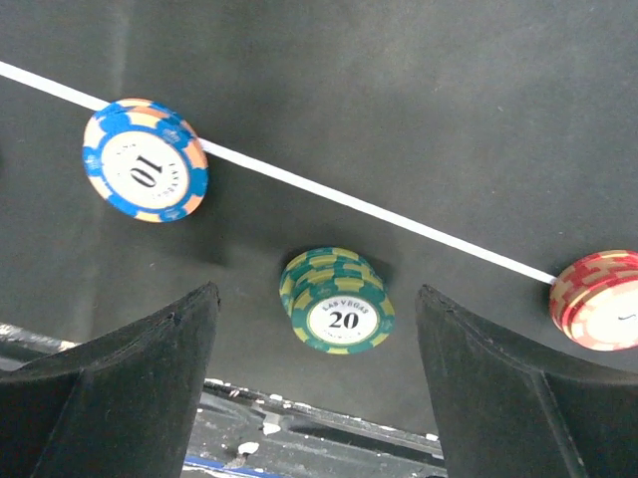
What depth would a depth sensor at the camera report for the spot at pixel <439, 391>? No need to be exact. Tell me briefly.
The depth is 119 mm.
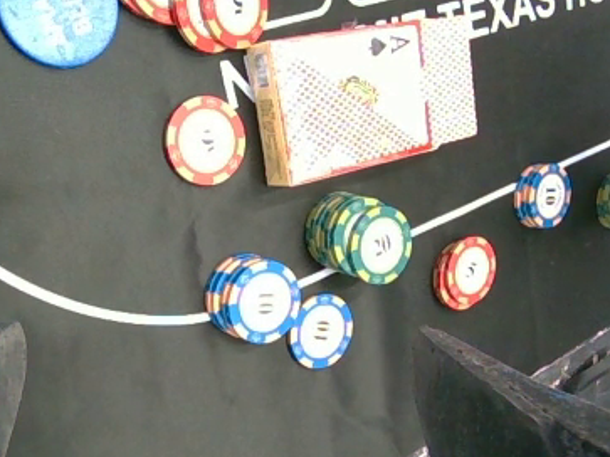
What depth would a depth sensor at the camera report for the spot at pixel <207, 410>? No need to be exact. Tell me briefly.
The depth is 314 mm.
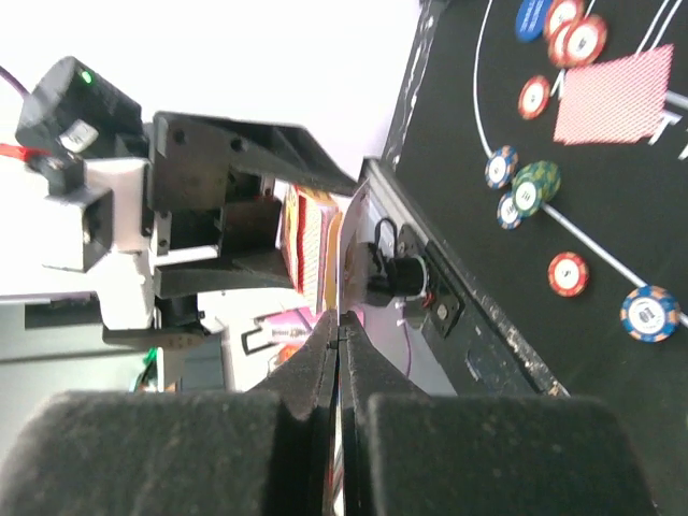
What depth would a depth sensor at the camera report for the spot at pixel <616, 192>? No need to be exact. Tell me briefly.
The depth is 351 mm.
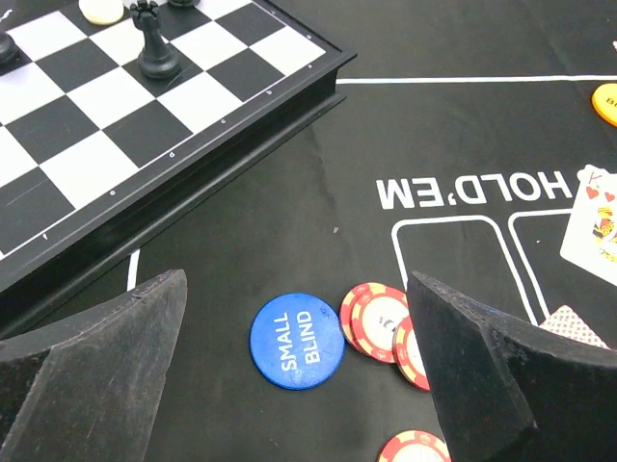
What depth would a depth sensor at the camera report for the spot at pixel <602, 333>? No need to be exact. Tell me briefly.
The depth is 212 mm.
